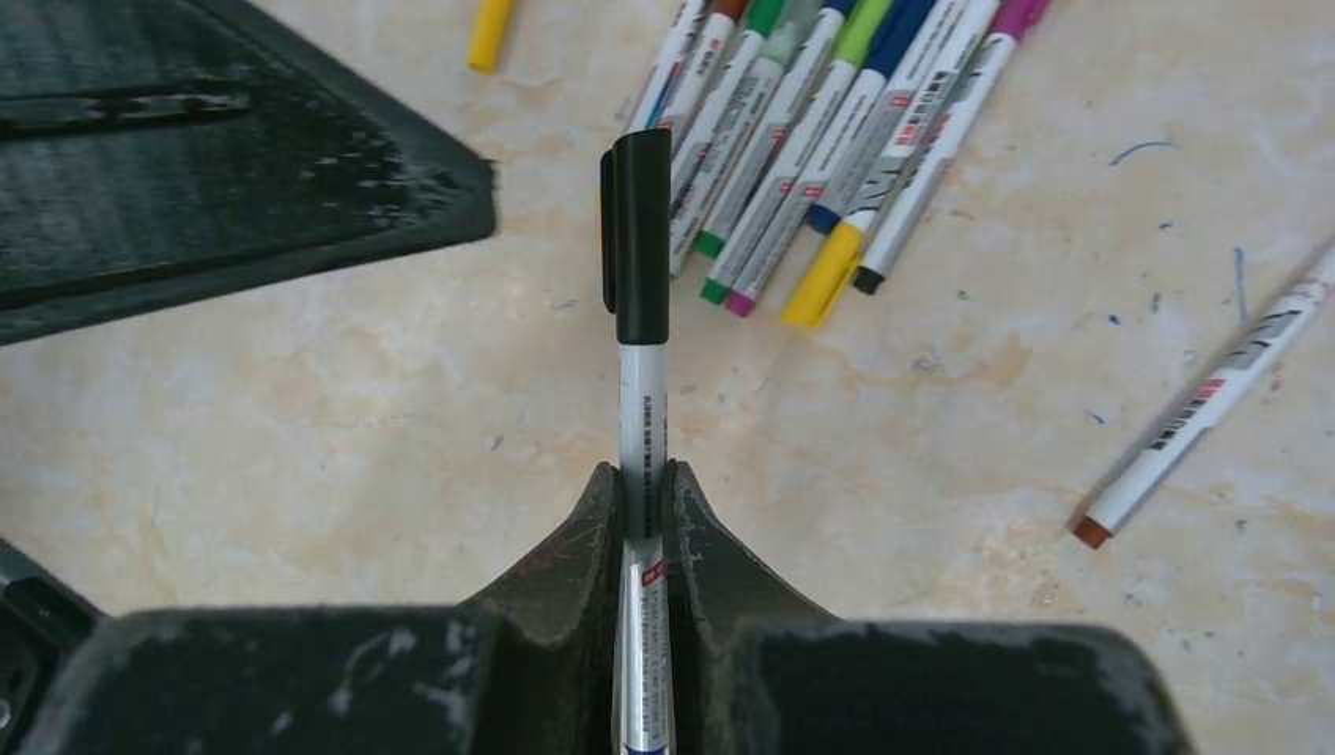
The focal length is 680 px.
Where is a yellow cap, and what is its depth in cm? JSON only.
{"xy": [832, 271], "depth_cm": 24.5}
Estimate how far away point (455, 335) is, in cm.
28.9
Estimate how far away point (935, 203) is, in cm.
24.6
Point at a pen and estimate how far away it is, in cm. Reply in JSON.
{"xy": [1258, 349], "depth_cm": 21.3}
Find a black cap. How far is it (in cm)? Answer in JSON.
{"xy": [636, 161], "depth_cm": 13.3}
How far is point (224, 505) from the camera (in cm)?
31.3
